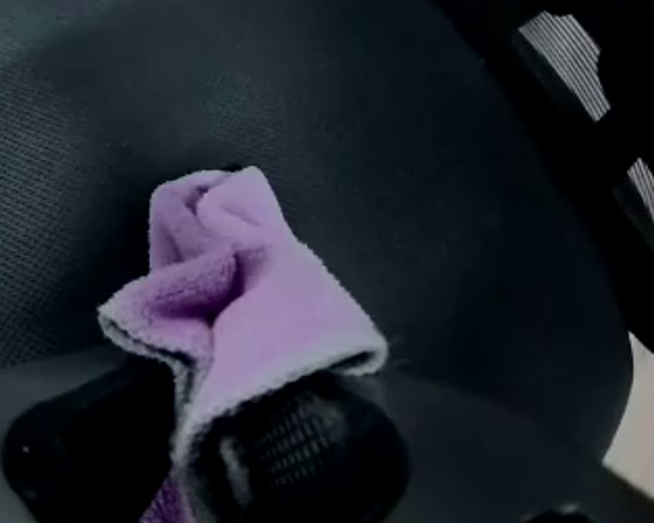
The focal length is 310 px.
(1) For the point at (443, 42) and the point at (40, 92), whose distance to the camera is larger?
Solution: The point at (443, 42)
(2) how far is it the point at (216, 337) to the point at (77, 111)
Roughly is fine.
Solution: 113 mm
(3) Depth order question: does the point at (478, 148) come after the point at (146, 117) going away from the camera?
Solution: Yes
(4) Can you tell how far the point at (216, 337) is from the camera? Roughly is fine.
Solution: 90 mm
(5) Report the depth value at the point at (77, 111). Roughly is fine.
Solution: 95 mm
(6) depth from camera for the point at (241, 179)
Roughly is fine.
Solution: 116 mm
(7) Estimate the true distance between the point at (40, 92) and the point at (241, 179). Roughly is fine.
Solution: 105 mm
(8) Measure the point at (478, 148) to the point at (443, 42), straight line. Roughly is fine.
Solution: 96 mm
